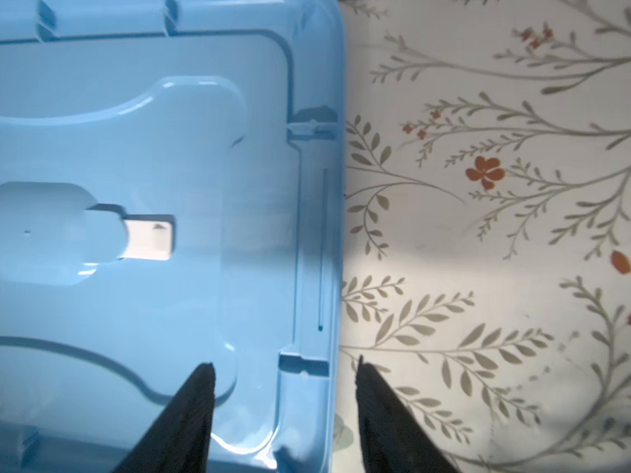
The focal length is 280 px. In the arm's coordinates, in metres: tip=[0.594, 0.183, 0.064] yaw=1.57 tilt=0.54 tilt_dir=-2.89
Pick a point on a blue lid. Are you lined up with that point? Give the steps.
Blue lid: pixel (119, 112)
Spot straight below the gripper: (296, 333)
Gap right in the image: about -0.092 m
Gap up in the image: about 0.107 m
Image right, in the arm's axes = (cos(yaw), sin(yaw)) = (cos(1.57), sin(1.57)) = (0.001, 1.000)
Image up, in the arm's axes = (-sin(yaw), cos(yaw)) = (-1.000, 0.001)
Move = gap right * image right + gap up * image up = -0.092 * (0.001, 1.000) + 0.107 * (-1.000, 0.001) = (-0.107, -0.092) m
Target = tip + move = (0.594, 0.183) + (-0.107, -0.092) = (0.487, 0.091) m
Distance to move = sqrt((-0.107)^2 + (-0.092)^2) = 0.141 m
Lined up (within 0.02 m)? 0.141 >= 0.02, so no
